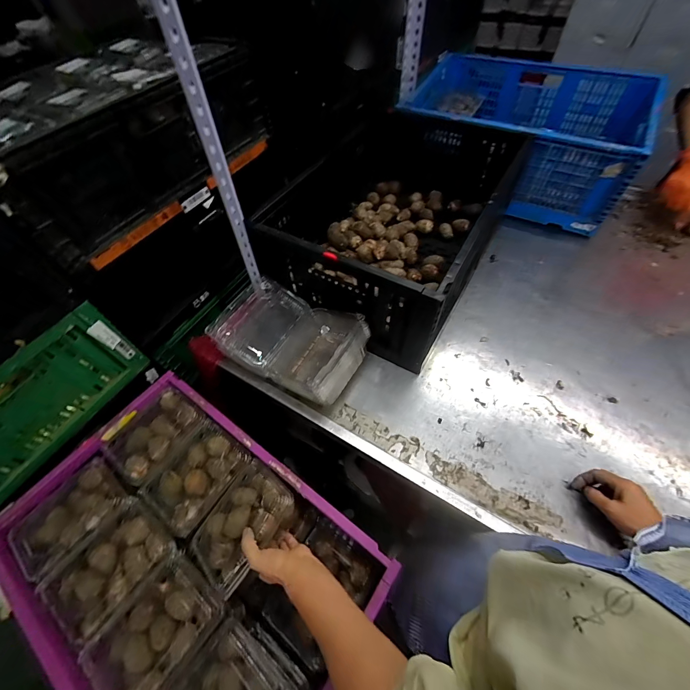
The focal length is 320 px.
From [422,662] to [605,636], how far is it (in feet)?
0.476

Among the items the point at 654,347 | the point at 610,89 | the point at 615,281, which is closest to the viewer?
the point at 654,347

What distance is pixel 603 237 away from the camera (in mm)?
835

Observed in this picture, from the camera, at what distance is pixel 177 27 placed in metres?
0.367

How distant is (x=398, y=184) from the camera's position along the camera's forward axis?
96.1 centimetres

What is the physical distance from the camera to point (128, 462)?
0.597 metres

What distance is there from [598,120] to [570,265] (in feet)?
1.633

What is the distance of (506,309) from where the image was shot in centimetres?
73.3

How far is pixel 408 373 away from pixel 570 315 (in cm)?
39.6

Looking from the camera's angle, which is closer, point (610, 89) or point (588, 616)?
point (588, 616)

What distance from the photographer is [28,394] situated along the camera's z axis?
58.9cm

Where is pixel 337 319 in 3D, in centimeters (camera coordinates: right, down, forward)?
(-1.5, -5.1, 63.6)

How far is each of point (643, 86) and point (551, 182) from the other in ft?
1.213

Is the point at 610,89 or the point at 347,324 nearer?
the point at 347,324

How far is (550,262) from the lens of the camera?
31.59 inches

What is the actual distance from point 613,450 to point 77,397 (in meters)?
1.018

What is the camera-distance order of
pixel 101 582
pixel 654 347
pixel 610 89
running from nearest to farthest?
pixel 101 582 < pixel 654 347 < pixel 610 89

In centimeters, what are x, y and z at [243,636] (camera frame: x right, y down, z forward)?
(-14.4, 41.5, 46.1)

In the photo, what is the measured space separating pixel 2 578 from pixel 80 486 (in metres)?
0.144

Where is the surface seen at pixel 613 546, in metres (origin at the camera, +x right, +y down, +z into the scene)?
(0.392, 0.294, 0.474)

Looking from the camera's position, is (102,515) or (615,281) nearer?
(102,515)

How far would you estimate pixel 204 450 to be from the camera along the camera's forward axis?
0.615 meters

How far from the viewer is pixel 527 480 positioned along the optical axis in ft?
1.766
